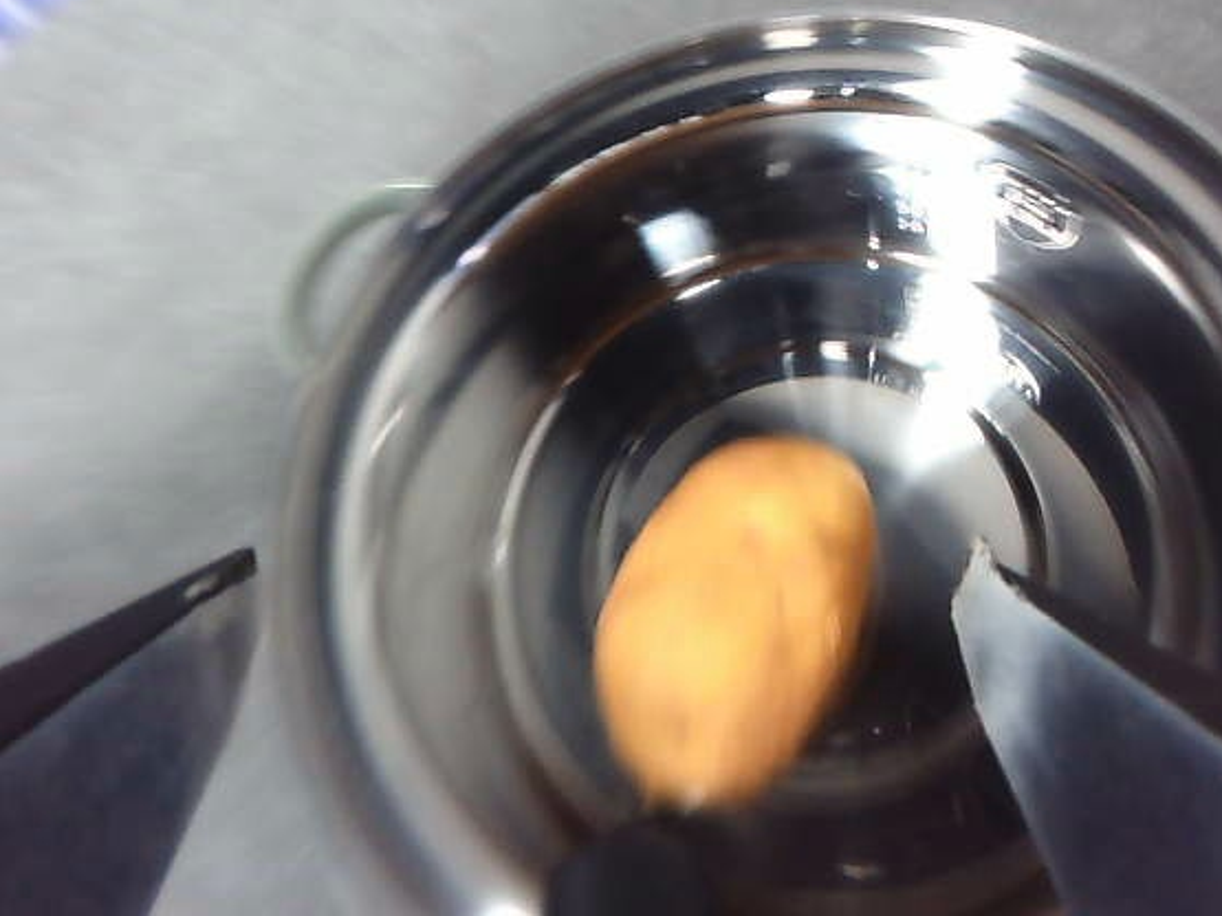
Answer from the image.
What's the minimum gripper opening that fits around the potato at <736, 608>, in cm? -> roughly 6.1 cm
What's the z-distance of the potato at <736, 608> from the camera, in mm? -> It's about 230 mm away.
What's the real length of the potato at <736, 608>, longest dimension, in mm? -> Roughly 93 mm.
